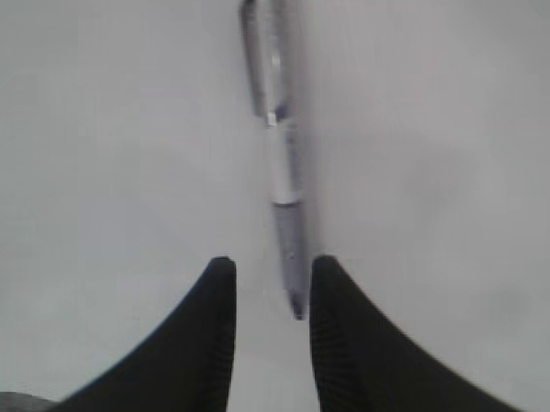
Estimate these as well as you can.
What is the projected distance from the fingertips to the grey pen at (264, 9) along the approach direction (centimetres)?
About 7.6 centimetres.
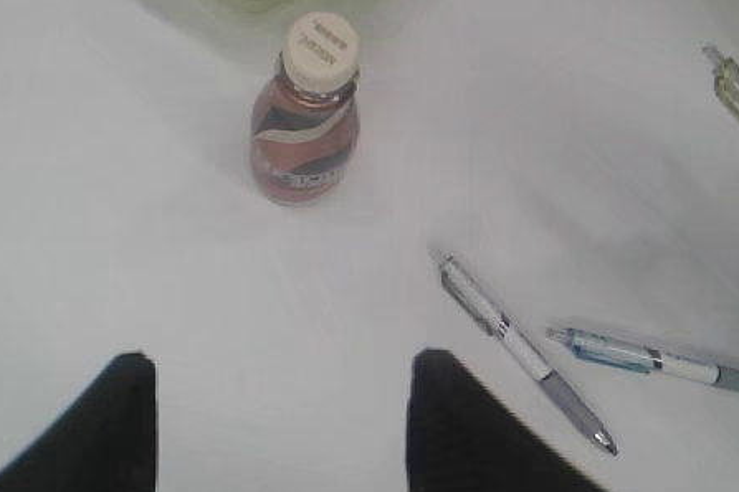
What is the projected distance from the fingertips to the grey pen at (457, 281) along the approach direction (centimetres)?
About 32.2 centimetres.
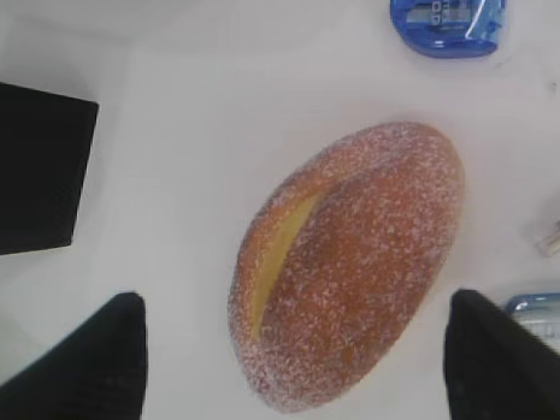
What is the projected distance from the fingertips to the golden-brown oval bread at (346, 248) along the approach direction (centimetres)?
About 6.0 centimetres.
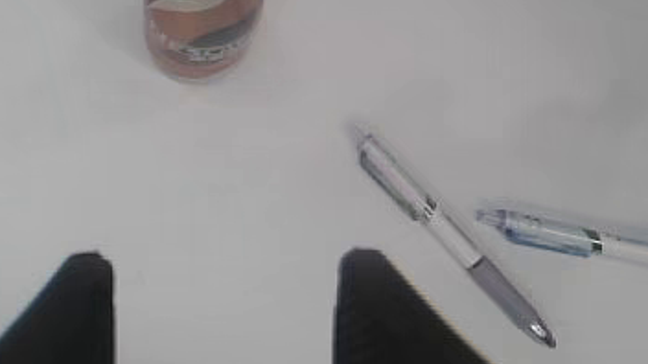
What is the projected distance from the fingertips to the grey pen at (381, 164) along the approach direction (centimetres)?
About 32.5 centimetres.
